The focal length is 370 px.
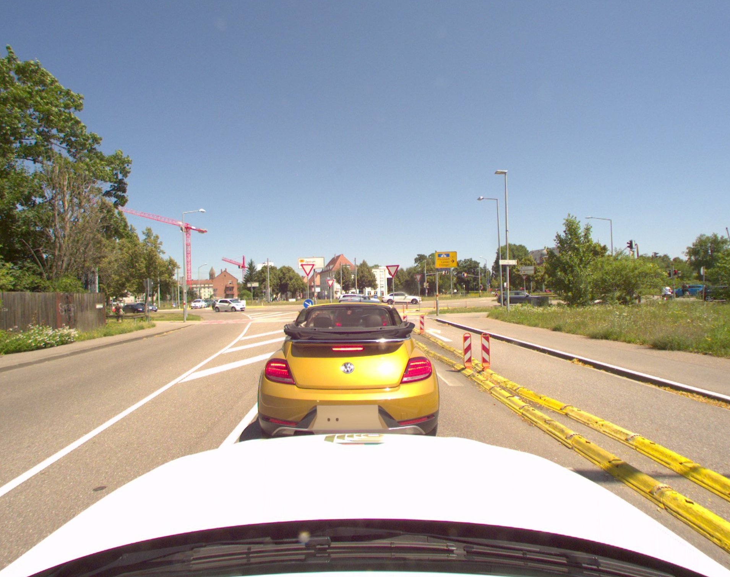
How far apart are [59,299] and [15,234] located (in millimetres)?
4605

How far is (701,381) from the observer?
593 cm

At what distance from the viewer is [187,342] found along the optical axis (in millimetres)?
14023

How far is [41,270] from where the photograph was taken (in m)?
17.7

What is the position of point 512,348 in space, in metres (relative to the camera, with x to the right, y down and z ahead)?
(4.05, 1.64, 10.40)

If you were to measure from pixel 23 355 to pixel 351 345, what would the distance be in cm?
1298

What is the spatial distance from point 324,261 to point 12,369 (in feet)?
59.4

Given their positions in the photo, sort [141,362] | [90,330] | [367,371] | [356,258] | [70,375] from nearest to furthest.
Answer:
[367,371], [70,375], [141,362], [90,330], [356,258]

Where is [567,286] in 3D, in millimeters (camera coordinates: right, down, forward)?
(12772, -117, 24076)

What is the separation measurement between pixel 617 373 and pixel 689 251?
312 ft

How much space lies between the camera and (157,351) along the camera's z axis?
11.7 meters

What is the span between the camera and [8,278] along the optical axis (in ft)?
42.2

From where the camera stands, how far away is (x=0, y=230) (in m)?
17.2

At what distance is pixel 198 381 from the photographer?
6908 millimetres

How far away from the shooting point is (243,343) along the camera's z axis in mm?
12656

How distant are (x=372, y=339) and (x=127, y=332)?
19.4 metres

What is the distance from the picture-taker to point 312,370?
3.44 m

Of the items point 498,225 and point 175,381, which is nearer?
point 175,381

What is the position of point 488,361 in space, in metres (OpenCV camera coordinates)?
(2.73, 1.62, 8.36)

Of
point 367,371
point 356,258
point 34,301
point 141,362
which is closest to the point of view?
point 367,371

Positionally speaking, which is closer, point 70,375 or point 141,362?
point 70,375

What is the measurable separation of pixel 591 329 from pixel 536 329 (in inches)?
110

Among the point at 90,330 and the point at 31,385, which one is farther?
the point at 90,330
